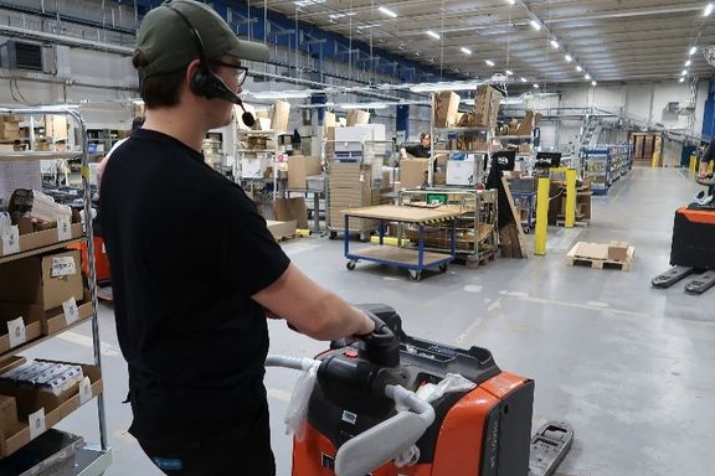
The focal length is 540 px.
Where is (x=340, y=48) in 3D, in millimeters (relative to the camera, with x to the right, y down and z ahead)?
(-548, -6135, 17387)

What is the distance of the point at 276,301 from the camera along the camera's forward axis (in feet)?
3.62

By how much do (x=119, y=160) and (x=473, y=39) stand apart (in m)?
19.1

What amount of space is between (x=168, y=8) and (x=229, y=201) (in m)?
0.46

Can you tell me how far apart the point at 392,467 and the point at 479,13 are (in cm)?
1543

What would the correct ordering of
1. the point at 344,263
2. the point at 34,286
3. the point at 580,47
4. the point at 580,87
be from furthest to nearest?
the point at 580,87, the point at 580,47, the point at 344,263, the point at 34,286

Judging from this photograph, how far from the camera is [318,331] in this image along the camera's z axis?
1.20m

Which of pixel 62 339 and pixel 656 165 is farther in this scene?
pixel 656 165

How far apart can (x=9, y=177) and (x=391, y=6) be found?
13.2m

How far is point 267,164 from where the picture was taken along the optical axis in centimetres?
1008

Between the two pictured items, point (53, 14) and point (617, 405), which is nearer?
point (617, 405)

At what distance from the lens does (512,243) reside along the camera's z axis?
7.92 meters

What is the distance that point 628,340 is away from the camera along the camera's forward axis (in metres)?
4.53

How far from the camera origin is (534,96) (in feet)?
36.0

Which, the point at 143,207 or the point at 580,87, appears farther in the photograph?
the point at 580,87

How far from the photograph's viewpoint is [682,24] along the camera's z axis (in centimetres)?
1594

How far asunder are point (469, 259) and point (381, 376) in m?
5.98

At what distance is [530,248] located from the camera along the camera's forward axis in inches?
329

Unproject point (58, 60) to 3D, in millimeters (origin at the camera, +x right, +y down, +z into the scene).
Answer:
(-6468, -3858, 11476)

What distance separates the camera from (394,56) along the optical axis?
70.3 ft

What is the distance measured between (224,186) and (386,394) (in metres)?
0.68

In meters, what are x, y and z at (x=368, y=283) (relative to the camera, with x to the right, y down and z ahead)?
(0.12, 0.54, 6.42)

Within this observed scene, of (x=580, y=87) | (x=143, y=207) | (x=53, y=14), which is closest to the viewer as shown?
(x=143, y=207)
